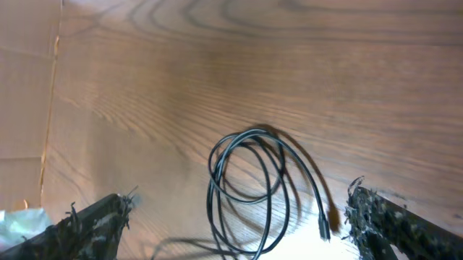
- What's the distance to the small plug at column 323, row 224 from the camera position?
A: 25.6cm
B: 37.4cm
- A
- If I want the fingers aimed exactly at the small plug at column 323, row 224, how do I shift them without going forward?
A: left by 10.3cm; down by 13.1cm
B: left by 10.3cm; up by 13.1cm
C: right by 10.3cm; down by 13.1cm
D: right by 10.3cm; up by 13.1cm
- C
